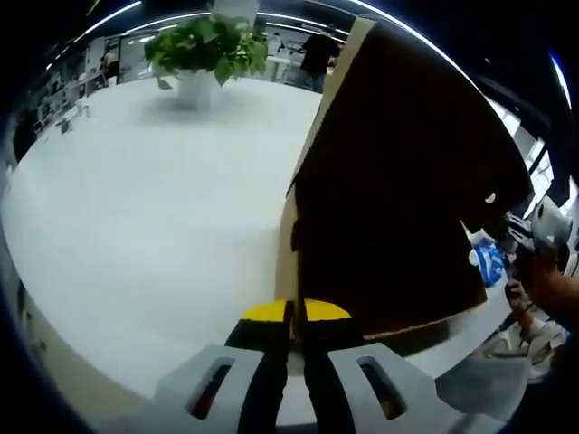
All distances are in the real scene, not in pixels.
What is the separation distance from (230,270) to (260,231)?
0.217 ft

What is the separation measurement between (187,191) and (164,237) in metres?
0.08

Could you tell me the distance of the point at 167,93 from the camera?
0.51 meters

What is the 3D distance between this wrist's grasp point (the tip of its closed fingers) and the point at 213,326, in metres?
0.10

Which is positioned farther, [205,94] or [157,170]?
[205,94]

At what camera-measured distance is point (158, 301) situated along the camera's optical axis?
5.79 inches

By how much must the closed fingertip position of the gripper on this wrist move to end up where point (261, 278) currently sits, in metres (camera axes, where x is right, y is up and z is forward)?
(-0.037, -0.021, 0.078)

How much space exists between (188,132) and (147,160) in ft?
0.41

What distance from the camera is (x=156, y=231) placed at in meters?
0.20

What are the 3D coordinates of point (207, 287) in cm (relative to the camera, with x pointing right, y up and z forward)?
(-9.5, -7.8, 17.7)

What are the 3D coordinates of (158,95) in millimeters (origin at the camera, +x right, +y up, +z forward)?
(-542, 470, 487)

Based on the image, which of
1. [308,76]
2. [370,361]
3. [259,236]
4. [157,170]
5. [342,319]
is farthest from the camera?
[308,76]

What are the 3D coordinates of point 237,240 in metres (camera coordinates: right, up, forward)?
(-0.073, -0.032, 0.224)

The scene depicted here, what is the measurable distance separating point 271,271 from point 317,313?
0.13 metres

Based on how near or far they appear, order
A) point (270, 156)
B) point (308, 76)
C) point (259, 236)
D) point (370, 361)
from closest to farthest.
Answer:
point (370, 361) → point (259, 236) → point (270, 156) → point (308, 76)

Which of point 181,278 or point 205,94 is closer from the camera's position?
point 181,278

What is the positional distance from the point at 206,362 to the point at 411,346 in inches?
10.26

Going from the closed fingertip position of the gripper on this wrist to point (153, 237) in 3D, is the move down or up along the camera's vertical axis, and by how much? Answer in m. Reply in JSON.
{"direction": "up", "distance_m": 0.022}

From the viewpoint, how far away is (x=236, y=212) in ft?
0.83

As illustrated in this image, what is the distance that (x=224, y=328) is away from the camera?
0.15m

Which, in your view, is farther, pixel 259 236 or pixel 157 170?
pixel 157 170

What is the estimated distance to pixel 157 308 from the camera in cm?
14.2

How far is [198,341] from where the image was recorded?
138 mm

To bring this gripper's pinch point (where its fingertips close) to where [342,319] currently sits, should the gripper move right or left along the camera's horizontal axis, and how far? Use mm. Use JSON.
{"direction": "right", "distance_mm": 25}

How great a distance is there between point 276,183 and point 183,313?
0.23 meters

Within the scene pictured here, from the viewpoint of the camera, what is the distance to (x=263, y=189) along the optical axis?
0.29m

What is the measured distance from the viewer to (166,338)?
126 mm
